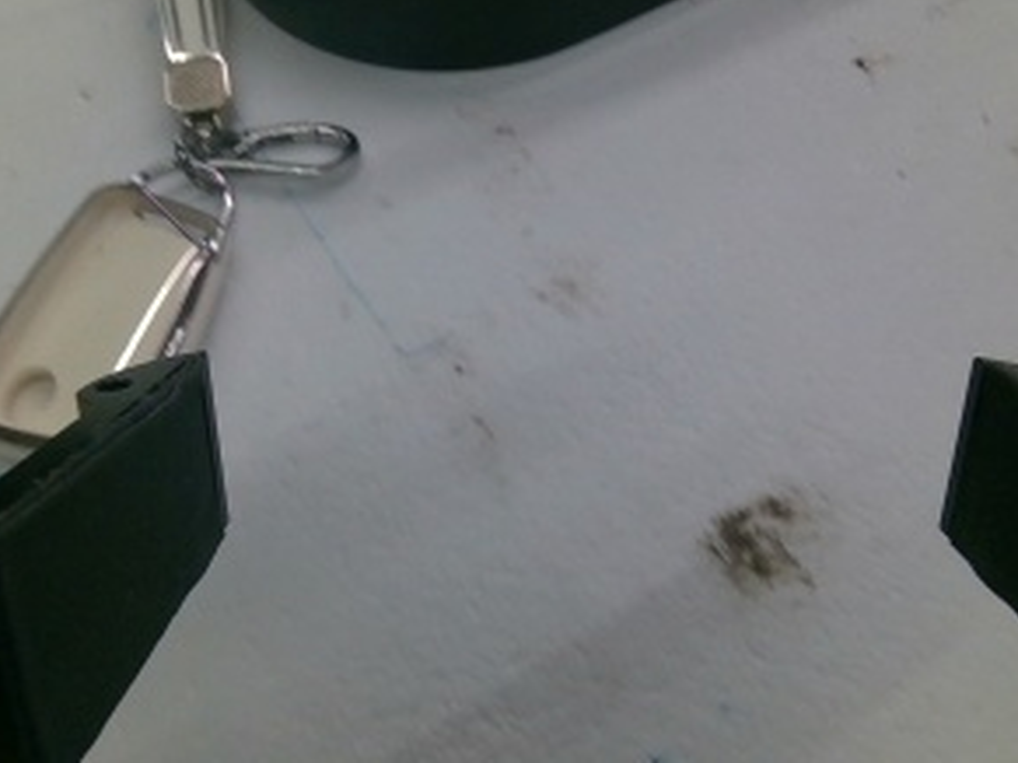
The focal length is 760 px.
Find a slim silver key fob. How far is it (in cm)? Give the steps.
Position in the image: (106, 309)
Opposite edges: (25, 441), (180, 208)
Size in pixels = √((180 - 25)² + (441 - 208)²) = 280 px
Actual size ≈ 6.3 cm
Distance from the camera = focal length · actual size / size in pixels = 760 · 6.3 / 280 = 17.1 cm
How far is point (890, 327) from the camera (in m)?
0.187
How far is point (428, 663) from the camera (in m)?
0.147
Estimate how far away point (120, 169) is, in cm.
20.5
